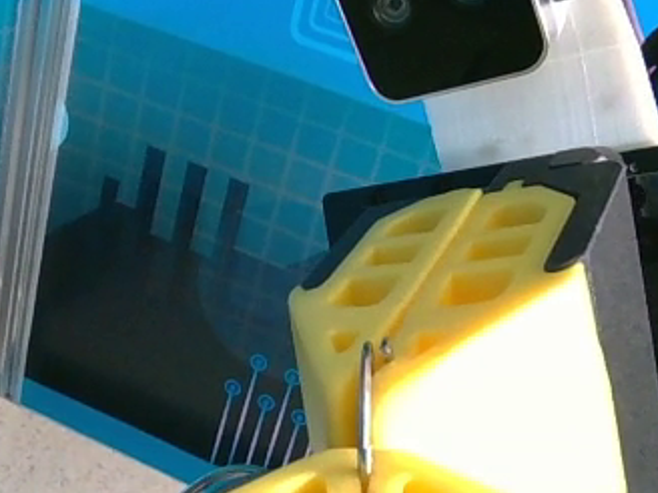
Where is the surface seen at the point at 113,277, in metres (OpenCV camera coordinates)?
(-0.215, 0.030, 0.790)

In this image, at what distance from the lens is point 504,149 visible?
0.589 feet

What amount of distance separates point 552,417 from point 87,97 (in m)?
0.69

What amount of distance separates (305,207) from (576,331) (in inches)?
23.51

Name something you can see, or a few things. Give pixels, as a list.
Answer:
- thin silver wire ring (366, 419)

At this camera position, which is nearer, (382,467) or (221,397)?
(382,467)

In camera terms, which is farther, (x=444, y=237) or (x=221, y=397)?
(x=221, y=397)

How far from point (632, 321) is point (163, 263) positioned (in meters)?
0.68

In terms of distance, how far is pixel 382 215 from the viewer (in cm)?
15.7

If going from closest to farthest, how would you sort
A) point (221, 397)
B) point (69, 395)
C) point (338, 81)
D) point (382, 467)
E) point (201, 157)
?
1. point (382, 467)
2. point (338, 81)
3. point (201, 157)
4. point (221, 397)
5. point (69, 395)

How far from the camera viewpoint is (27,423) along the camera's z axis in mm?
794

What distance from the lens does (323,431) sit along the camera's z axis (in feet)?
0.34

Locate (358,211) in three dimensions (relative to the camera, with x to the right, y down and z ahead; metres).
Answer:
(0.007, -0.008, 0.182)

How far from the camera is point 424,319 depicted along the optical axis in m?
0.11

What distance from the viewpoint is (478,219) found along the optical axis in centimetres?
13.6

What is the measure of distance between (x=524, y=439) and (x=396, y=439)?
18 mm

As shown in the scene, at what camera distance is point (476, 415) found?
0.330 feet

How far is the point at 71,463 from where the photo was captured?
2.505 feet
